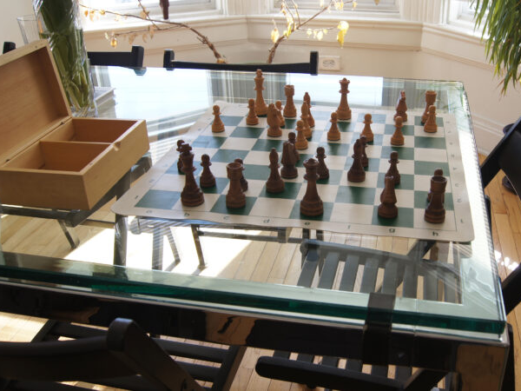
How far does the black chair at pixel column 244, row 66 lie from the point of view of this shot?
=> It's roughly 2.18 m from the lens.
